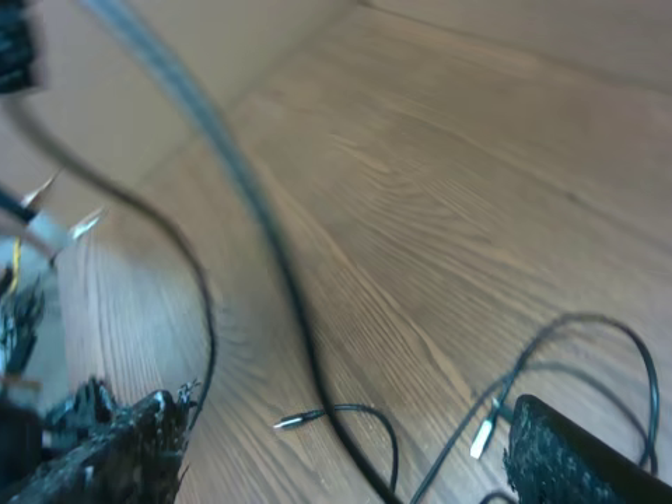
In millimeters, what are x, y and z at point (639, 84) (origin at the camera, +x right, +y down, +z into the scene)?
(345, -190, 499)

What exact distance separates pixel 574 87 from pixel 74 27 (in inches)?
30.67

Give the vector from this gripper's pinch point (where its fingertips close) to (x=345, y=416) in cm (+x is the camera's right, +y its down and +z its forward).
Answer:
(0.6, 12.6, 34.9)

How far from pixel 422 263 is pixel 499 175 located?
140 mm

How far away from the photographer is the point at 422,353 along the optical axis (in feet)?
1.45

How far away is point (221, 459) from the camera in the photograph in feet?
1.58

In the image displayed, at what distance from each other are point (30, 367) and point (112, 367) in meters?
1.97

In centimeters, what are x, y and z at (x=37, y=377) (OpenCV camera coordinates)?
(-138.0, 58.0, 214.5)

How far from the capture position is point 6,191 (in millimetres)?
855

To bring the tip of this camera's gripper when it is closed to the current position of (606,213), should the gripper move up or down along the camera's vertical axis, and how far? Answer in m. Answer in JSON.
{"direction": "up", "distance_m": 0.072}

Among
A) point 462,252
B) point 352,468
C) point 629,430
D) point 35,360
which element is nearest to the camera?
point 629,430

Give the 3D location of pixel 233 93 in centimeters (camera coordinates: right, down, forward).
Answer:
(-21.0, -32.7, 94.1)

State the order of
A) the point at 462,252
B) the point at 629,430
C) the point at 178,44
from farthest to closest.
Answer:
the point at 178,44 > the point at 462,252 > the point at 629,430

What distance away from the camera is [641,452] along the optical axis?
319 mm

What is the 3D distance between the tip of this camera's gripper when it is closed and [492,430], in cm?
32.8

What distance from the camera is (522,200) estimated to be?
48.5 centimetres

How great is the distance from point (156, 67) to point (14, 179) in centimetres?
32.8

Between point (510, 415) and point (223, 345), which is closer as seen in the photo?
point (510, 415)

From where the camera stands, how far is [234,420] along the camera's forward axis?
19.78 inches

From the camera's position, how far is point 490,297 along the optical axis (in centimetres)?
44.1

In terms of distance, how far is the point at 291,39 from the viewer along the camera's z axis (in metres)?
0.94

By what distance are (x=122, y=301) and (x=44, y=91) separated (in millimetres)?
396

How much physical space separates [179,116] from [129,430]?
937 millimetres

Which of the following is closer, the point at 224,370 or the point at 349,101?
the point at 224,370

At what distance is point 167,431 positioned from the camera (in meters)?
0.08

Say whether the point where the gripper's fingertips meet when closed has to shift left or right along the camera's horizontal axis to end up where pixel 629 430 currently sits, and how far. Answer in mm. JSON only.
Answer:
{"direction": "right", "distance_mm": 216}
